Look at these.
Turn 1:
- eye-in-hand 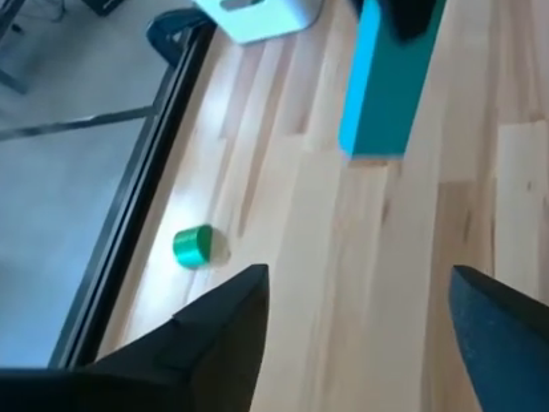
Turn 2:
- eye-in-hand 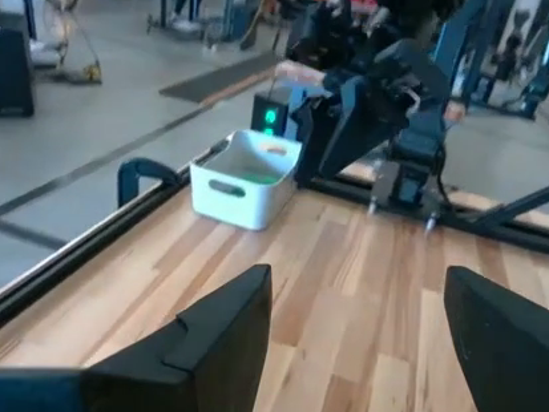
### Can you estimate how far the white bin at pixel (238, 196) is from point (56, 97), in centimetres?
About 368.8 centimeters, straight-line.

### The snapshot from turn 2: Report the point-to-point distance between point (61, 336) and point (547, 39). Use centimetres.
I'd say 194.4 centimeters.

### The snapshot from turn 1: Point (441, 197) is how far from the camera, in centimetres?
Roughly 32.3 centimeters.

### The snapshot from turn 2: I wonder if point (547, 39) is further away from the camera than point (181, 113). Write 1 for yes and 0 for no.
0

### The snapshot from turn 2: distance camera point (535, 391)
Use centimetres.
I'd estimate 6.5 centimeters.

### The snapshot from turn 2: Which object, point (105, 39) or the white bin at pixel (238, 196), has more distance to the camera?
It's point (105, 39).

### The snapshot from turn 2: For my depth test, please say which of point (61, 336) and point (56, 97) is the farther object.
Looks like point (56, 97).

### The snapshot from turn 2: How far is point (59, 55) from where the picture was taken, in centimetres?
I'd say 454.5 centimeters.

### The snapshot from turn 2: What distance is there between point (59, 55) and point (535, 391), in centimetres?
The distance is about 519.8 centimeters.

